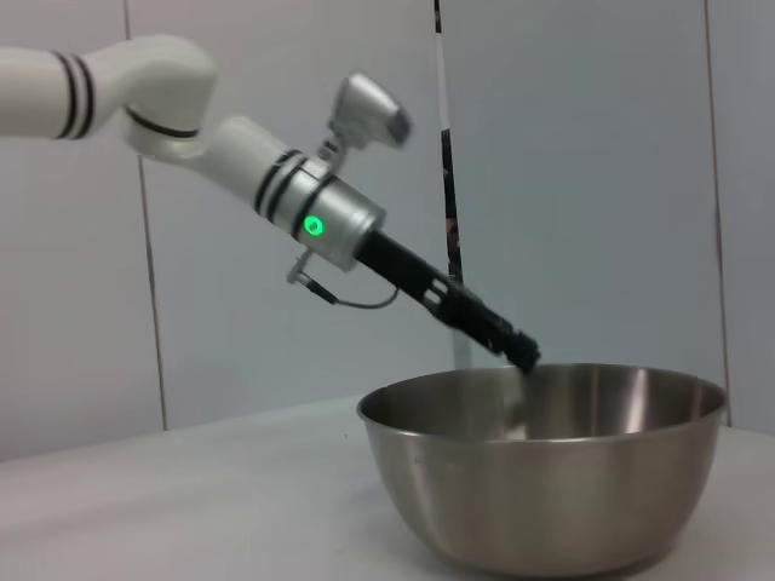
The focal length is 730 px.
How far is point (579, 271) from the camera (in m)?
0.83
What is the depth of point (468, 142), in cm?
99.0
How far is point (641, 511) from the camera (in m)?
0.37
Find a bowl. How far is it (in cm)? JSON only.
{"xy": [561, 471], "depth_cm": 35.4}
